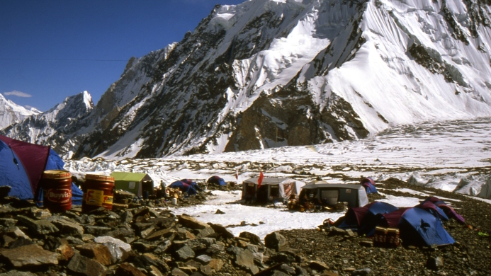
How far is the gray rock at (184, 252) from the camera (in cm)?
730.5
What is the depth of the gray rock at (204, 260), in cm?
727.9
